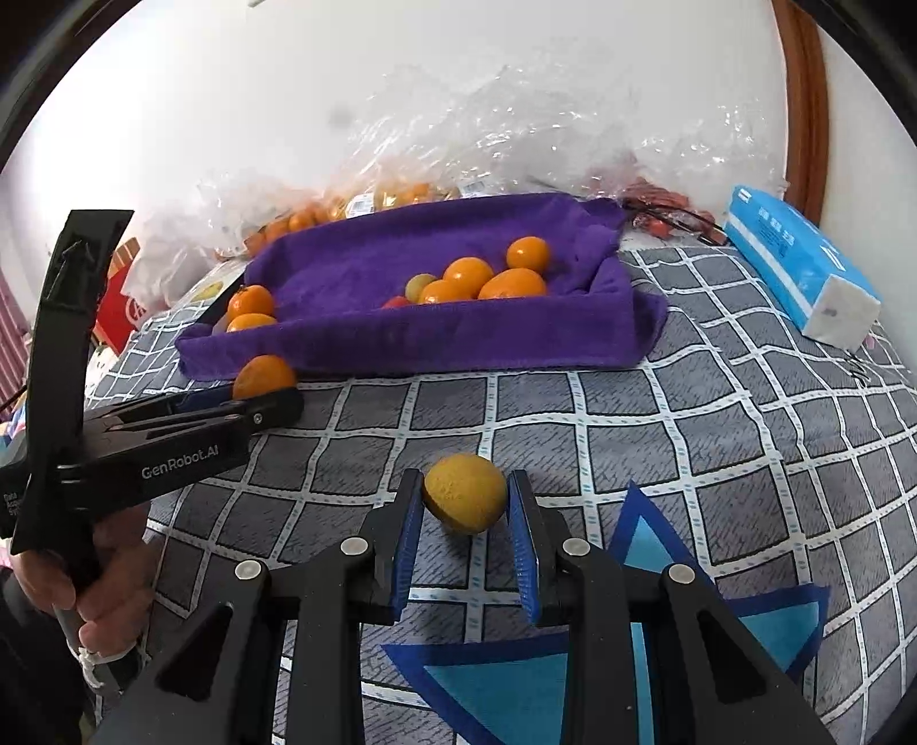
Suppose a radar at the camera lens pinged once. Would the echo off the little yellow fruit at (x=463, y=490) arrive before the echo off the big orange at (x=514, y=283)?

Yes.

If the camera may only move in a straight line, which of the big orange at (x=514, y=283) or the little yellow fruit at (x=463, y=490) is the shorter trip to bump?

The little yellow fruit.

Scanning the photo from top to bottom, which of the little yellow fruit at (x=463, y=490) or the big orange at (x=514, y=283) would you reach last?

The little yellow fruit.

